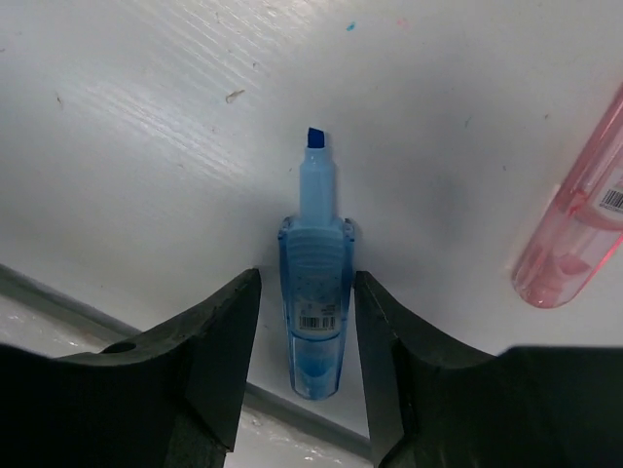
**Question:** Which is at a greater distance from the camera, the blue highlighter at pixel [316, 292] or the point at [487, 67]?
a) the blue highlighter at pixel [316, 292]
b) the point at [487, 67]
**Answer:** a

**Question:** Which is at a greater distance from the camera, the point at [564, 103] or the point at [309, 338]?
a) the point at [309, 338]
b) the point at [564, 103]
**Answer:** a

**Question:** Depth reading at the pink highlighter at pixel [574, 234]?
a) 15 inches
b) 3 inches
c) 9 inches
d) 5 inches
**Answer:** d

**Question:** Say the depth of the point at [271, 215].
a) 9 inches
b) 5 inches
**Answer:** b

**Question:** Please compute the straight-line distance between the blue highlighter at pixel [316, 292] and the pink highlighter at pixel [574, 234].
a) 4 inches
b) 7 inches
**Answer:** a

**Question:** Depth to the point at [604, 92], please.
a) 5 inches
b) 3 inches
**Answer:** a

**Question:** The point at [60, 77] — depth? Roughly is fine.
**Answer:** 5 inches.

**Question:** distance from camera to the point at [64, 107]?
a) 38 inches
b) 19 inches
c) 10 inches
d) 5 inches
**Answer:** d

